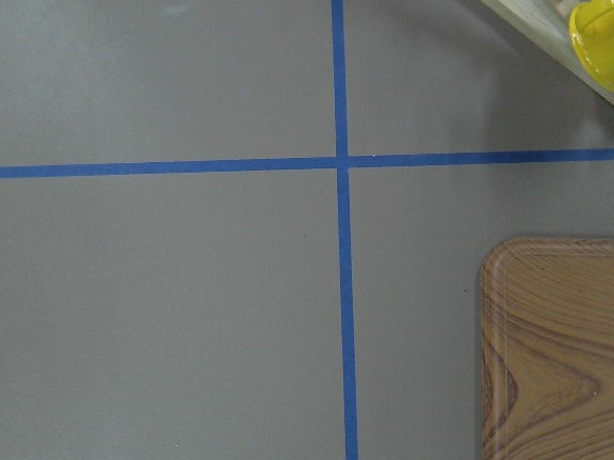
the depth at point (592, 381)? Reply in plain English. Depth: 14.9 inches.
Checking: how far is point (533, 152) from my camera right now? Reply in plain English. 16.1 inches or so.
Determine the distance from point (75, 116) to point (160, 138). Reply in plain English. approx 3.1 inches
